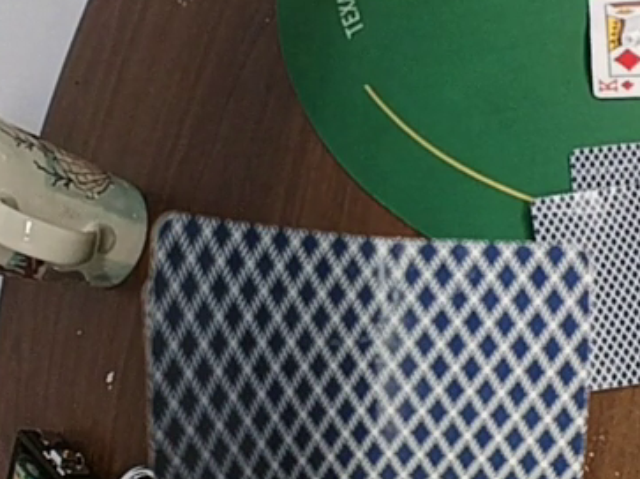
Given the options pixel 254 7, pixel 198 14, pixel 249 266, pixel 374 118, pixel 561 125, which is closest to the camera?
pixel 249 266

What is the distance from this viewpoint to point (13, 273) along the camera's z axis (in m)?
0.318

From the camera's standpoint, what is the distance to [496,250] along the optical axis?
0.229 feet

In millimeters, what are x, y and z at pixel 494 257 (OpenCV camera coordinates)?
(21, 2, 70)

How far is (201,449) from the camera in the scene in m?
0.067

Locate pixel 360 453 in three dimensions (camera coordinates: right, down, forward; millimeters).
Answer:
(4, 26, 68)

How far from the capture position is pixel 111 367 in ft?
1.217

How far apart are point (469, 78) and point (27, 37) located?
15.75 inches

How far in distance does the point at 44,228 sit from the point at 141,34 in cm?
23.5

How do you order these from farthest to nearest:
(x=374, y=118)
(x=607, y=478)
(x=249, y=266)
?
(x=374, y=118)
(x=607, y=478)
(x=249, y=266)

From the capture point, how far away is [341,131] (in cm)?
31.3

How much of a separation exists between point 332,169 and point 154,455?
0.255 meters

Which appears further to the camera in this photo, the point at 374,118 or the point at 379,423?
the point at 374,118

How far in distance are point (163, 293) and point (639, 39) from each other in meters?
0.253

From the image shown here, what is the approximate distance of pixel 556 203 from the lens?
0.239 meters

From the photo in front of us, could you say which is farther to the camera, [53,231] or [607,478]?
[53,231]

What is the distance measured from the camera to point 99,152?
42.8 cm

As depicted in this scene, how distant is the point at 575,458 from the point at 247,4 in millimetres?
374

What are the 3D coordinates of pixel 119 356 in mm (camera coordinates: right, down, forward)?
(-132, 76, 369)

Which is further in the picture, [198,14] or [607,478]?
[198,14]

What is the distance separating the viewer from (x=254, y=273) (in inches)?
2.67

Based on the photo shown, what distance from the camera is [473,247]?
7.0 cm

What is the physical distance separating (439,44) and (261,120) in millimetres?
115
